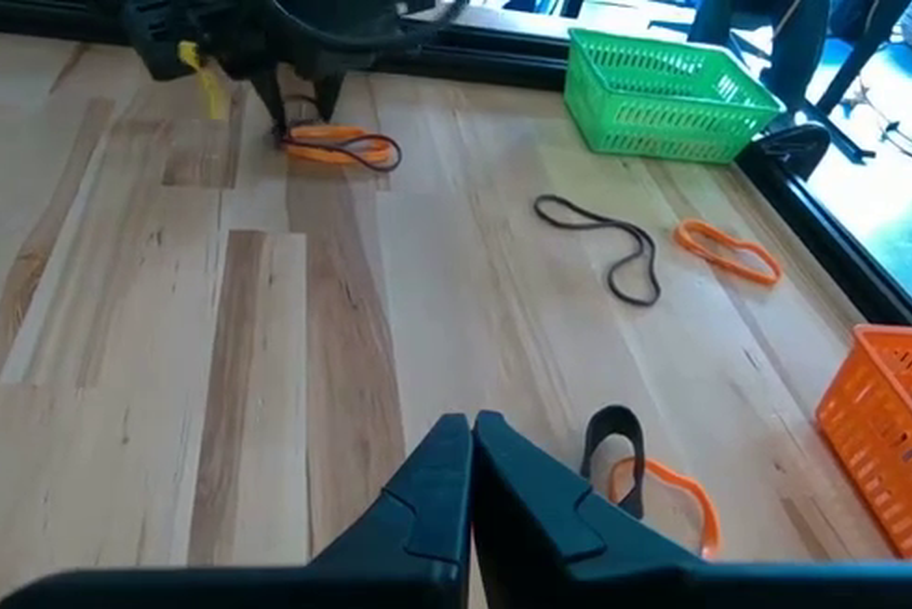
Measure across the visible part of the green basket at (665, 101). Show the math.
Real span: about 16.1 cm
Opposite edges: (566, 87), (775, 115)
Span in pixels = sqrt((775 - 566)^2 + (115 - 87)^2) = 211 px
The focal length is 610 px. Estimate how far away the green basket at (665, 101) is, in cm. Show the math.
Depth = focal length * real span / span in pixels = 610 * 16.1 / 211 = 46.5 cm
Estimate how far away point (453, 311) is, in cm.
33.5
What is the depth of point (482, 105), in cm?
50.7
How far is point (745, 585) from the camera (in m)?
0.034
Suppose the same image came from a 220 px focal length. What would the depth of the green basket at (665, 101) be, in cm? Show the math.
Depth = focal length * real span / span in pixels = 220 * 16.1 / 211 = 16.8 cm
